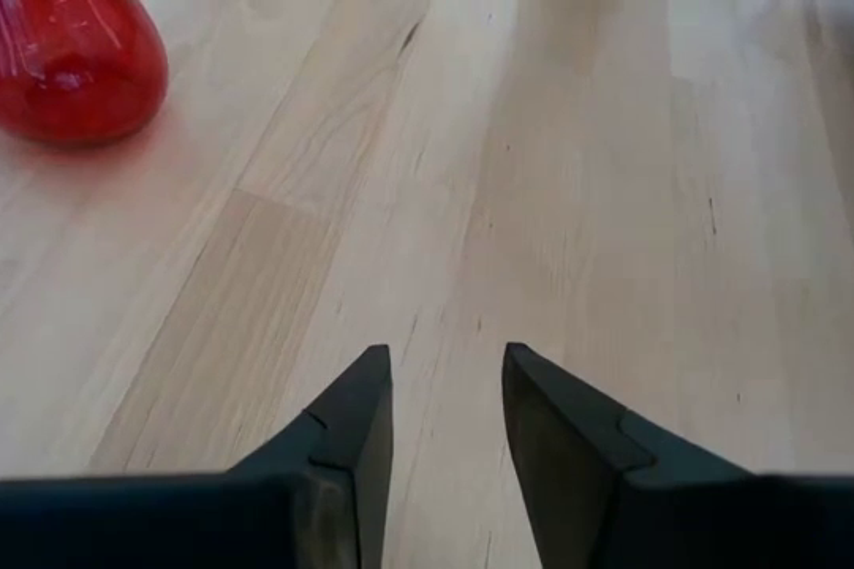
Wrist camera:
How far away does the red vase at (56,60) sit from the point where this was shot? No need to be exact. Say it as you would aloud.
eighteen centimetres

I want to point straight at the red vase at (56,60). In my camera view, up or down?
up

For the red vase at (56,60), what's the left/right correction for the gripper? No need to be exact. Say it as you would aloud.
left: thirteen centimetres

